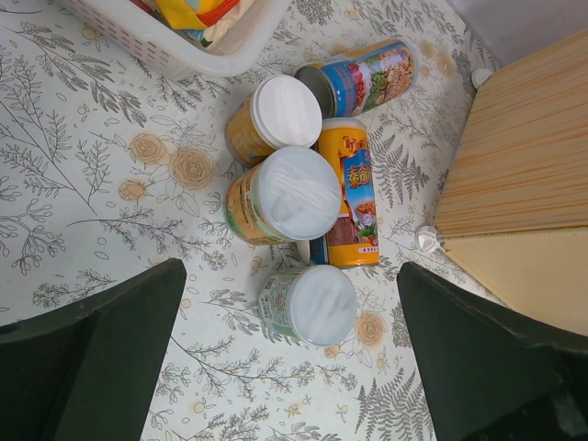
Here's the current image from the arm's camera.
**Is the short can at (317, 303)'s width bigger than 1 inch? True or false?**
true

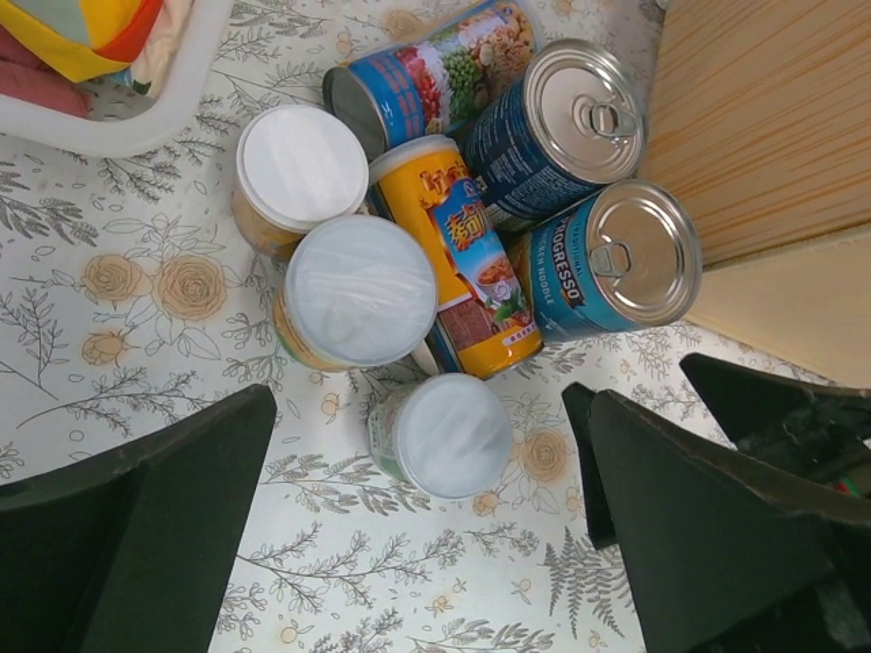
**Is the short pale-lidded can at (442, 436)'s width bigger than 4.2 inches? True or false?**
false

